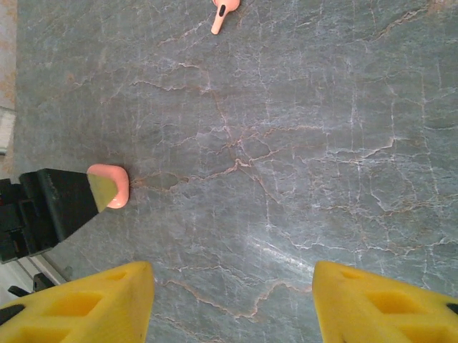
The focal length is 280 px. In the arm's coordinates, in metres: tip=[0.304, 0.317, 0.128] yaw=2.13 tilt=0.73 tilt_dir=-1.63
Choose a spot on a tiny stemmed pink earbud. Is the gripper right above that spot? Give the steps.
Tiny stemmed pink earbud: pixel (223, 11)
Where the gripper would land: (330, 215)
Gap right in the picture ≈ -0.075 m
Gap up in the picture ≈ 0.145 m
Picture right, in the arm's axes = (cos(yaw), sin(yaw)) = (cos(2.13), sin(2.13)) = (-0.531, 0.848)
Picture up, in the arm's axes = (-sin(yaw), cos(yaw)) = (-0.848, -0.531)
Move = gap right × picture right + gap up × picture up = -0.075 × (-0.531, 0.848) + 0.145 × (-0.848, -0.531) = (-0.083, -0.141) m
New position = tip + move = (0.304, 0.317) + (-0.083, -0.141) = (0.221, 0.176) m
Length of the move = √((-0.083)² + (-0.141)²) = 0.164 m
Lined up (within 0.02 m)? 0.164 ≥ 0.02, so no
